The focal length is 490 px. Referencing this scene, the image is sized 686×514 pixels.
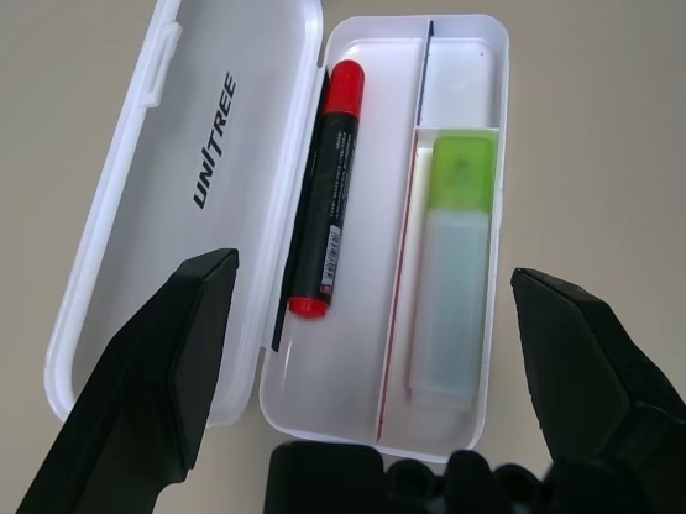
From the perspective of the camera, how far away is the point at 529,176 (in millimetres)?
213

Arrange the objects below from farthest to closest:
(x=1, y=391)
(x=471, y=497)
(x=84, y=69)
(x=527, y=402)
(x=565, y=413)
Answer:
1. (x=84, y=69)
2. (x=1, y=391)
3. (x=527, y=402)
4. (x=565, y=413)
5. (x=471, y=497)

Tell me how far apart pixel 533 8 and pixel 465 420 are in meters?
0.200

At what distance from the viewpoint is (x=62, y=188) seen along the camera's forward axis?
269 mm

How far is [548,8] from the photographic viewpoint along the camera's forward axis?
0.238 metres

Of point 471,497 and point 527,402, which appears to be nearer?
point 471,497

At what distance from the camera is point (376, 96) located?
23.6 cm

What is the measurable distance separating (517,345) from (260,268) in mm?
108

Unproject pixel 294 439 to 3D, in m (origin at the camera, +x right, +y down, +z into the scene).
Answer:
(-0.020, 0.074, 0.196)

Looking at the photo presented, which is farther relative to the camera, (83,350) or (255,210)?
(255,210)

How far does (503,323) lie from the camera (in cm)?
19.6

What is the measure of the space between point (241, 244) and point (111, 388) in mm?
119

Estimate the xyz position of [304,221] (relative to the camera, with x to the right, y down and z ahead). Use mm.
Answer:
(-17, -15, 211)

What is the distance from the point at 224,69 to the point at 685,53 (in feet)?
0.659

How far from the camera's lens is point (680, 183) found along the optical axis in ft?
0.649

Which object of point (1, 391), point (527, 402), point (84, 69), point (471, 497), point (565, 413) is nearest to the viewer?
point (471, 497)

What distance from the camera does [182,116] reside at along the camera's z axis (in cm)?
16.4

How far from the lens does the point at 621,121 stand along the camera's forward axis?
21.2 centimetres

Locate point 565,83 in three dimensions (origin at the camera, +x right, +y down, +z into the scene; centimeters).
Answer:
(10.3, -8.0, 22.3)

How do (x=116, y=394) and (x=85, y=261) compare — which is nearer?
(x=116, y=394)

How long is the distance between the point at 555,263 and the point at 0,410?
26.6 centimetres

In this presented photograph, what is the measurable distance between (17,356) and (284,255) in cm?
15.1

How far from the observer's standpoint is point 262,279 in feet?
0.663
